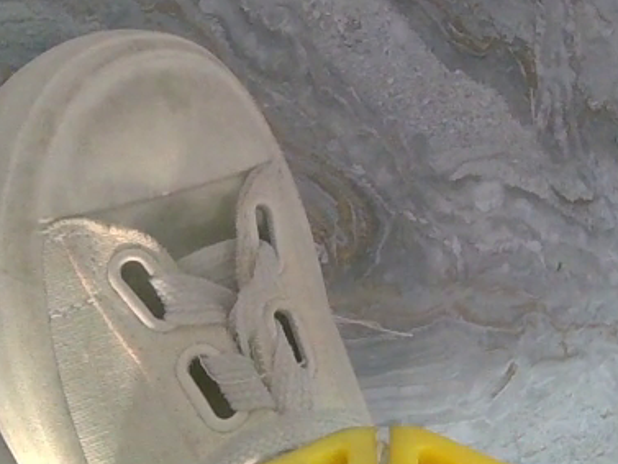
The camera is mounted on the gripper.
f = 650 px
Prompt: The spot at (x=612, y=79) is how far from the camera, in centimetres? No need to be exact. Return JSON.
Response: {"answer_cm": 40}

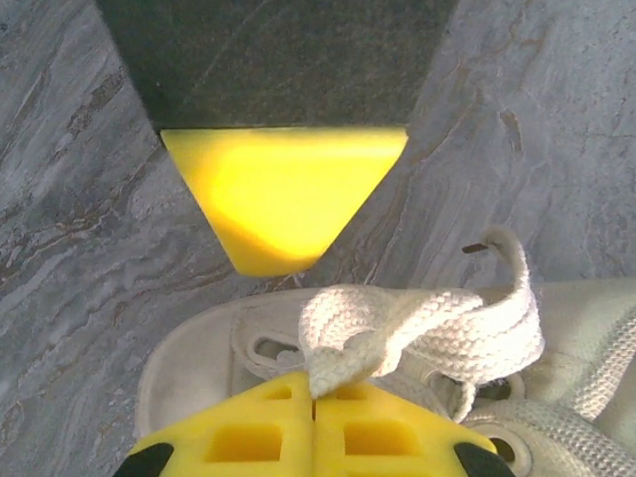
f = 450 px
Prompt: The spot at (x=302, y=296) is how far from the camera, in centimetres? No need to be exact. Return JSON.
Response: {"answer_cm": 17}

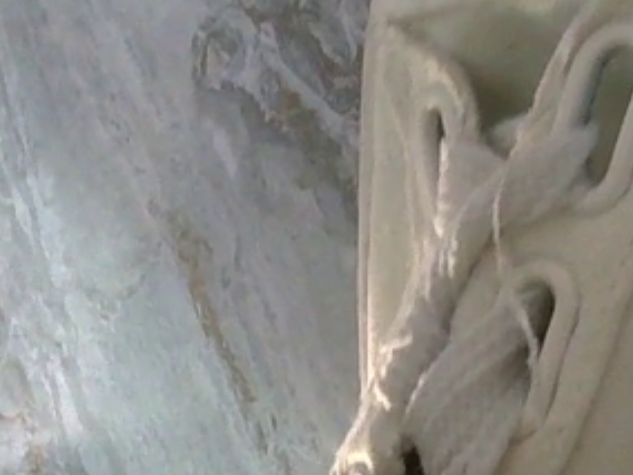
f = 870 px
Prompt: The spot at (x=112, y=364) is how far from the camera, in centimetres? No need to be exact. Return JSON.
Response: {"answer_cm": 34}

